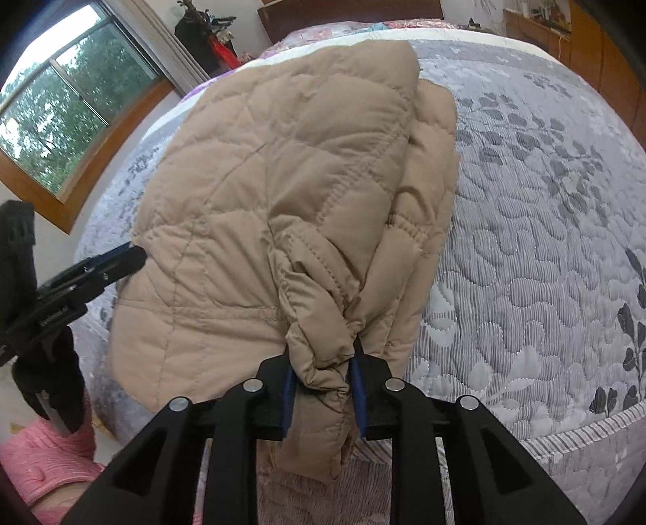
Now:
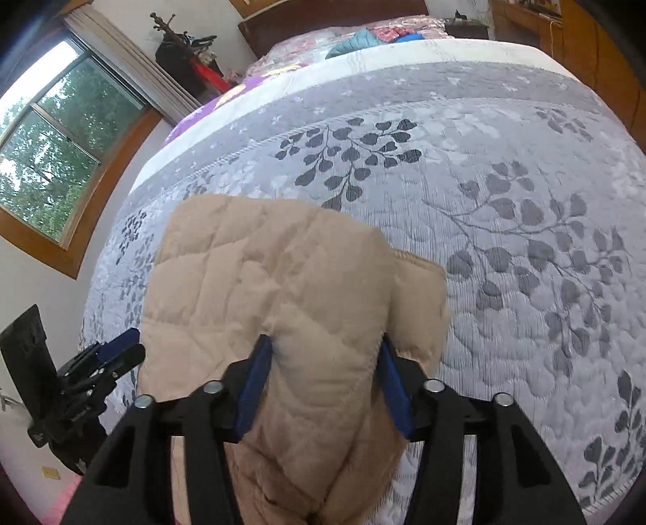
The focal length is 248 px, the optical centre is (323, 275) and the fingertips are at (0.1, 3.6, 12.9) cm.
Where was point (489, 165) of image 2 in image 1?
[481, 93]
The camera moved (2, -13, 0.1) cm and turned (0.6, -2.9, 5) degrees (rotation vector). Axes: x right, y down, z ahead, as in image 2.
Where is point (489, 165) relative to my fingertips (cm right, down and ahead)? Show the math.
Same point in image 1: (481, 93)
Lens distortion: too large to triangulate
Depth by eye ≈ 18.5 cm
Right of the camera ≈ 16.3 cm
Down from the camera ≈ -10.8 cm
Offset = (right, down, depth) - fingertips = (16.3, -10.8, 18.5) - (0.1, 3.6, 12.9) = (16.2, -14.4, 5.6) cm
Is that point where the fingertips would close? no
